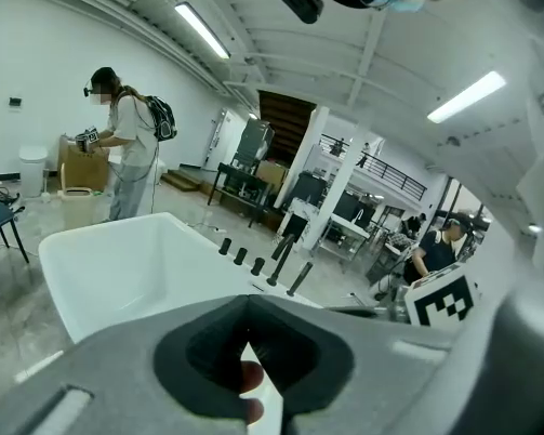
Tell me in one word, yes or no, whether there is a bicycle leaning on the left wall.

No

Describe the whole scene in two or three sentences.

In the foreground is a dark gripper, with a white tub just beyond it that has a row of black fittings on its edge. On the left, a person wearing a backpack stands near a cardboard box, and on the right a person in dark clothing is near a panel with a black-and-white square marker. Behind them is a bright white room with desks, strip lights and an upper level with a railing.

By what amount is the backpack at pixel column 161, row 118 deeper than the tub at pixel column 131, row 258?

Approximately 13.6 inches.

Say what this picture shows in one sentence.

A wide-angle view from a gripper shows a white bathtub with black fittings along its rim in a large indoor workspace where people are working.

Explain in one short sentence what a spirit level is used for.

A spirit level is used to check whether a surface is perfectly horizontal or vertical.

